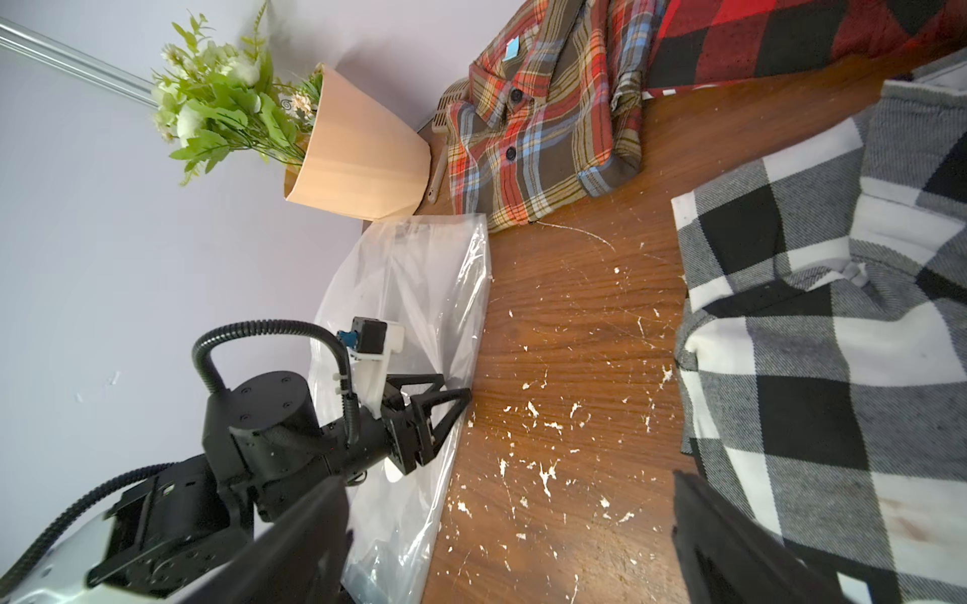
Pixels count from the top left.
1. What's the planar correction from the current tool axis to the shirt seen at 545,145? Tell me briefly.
Move the gripper 5.8 centimeters right and 6.6 centimeters up.
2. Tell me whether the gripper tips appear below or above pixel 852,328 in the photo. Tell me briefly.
The gripper tips appear below pixel 852,328 in the photo.
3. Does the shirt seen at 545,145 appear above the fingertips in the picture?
Yes.
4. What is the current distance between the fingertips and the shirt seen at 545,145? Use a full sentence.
The distance from the fingertips to the shirt seen at 545,145 is 32.4 centimeters.
